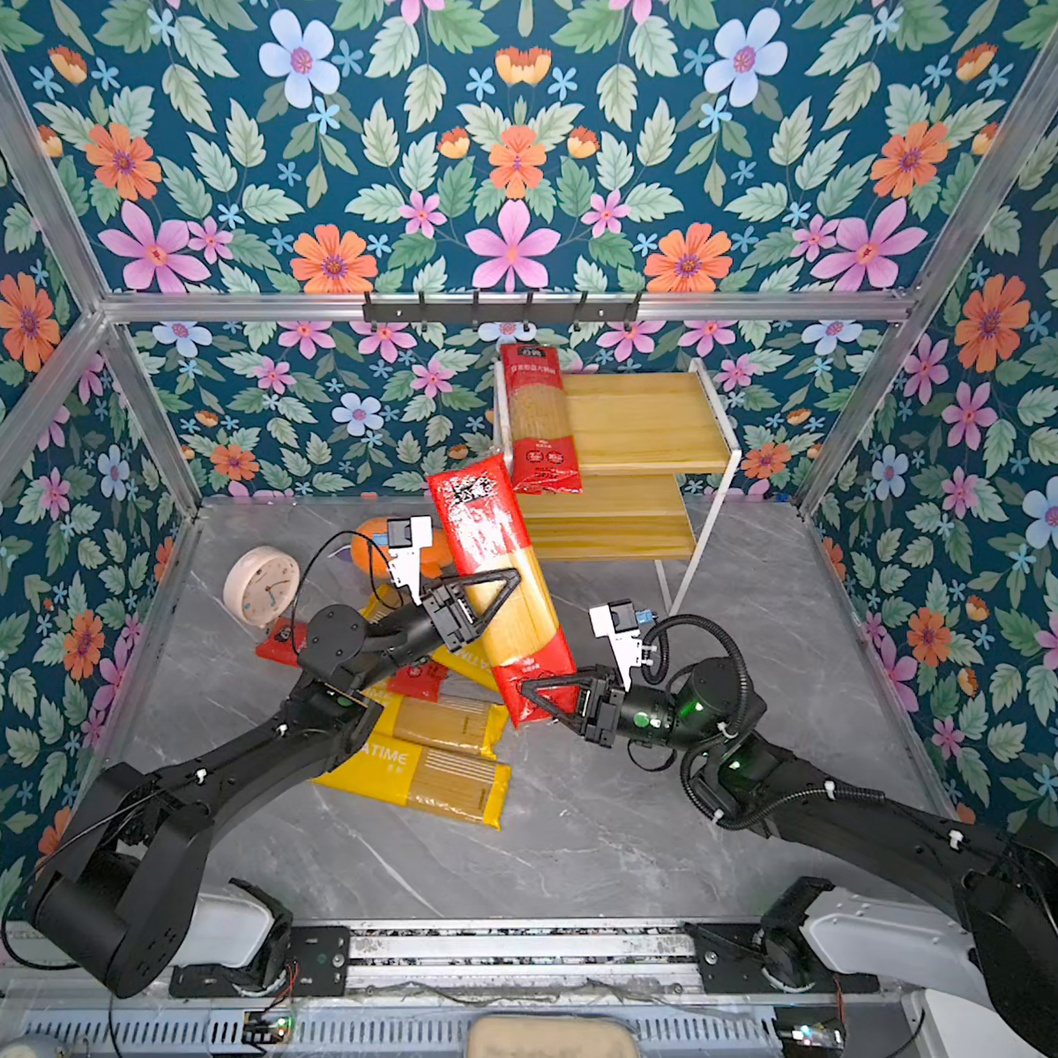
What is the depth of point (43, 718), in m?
0.868
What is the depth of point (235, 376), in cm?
105.5
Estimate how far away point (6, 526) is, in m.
0.798
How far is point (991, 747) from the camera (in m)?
0.854
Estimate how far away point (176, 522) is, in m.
1.248
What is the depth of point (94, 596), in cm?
99.4
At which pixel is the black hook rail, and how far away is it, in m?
(420, 315), 0.933 m
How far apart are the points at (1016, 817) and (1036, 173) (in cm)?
78.5
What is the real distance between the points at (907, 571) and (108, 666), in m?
1.261
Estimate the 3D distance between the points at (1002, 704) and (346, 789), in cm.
87.2
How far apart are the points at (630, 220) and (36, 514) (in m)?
0.883
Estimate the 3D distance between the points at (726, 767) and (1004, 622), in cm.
48.9
